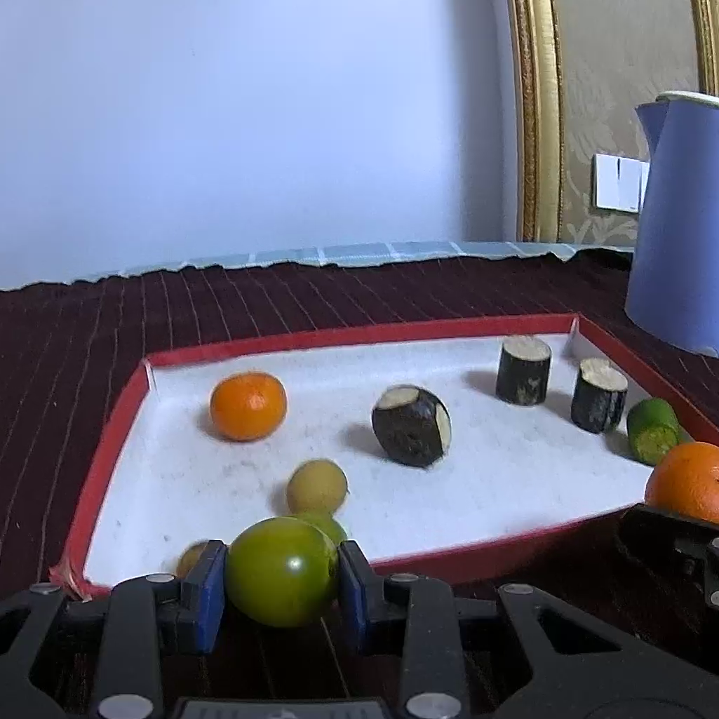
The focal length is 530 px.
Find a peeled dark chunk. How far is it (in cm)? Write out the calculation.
Position in the image: (409, 418)
Edges: (411, 385), (411, 466)
Apparent size = 466 − 385 = 81 px
Real size ≈ 4.2 cm
Distance = focal length × real size ÷ apparent size = 530 × 4.2 ÷ 81 = 27.5 cm
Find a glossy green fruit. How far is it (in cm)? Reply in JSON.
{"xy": [280, 569], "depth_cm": 13.2}
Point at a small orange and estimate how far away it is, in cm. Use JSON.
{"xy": [697, 481], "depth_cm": 13.4}
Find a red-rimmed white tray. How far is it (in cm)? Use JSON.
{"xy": [522, 481], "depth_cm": 24.9}
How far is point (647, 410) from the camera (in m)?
0.24
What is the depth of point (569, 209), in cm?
69.9
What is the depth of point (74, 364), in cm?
42.2
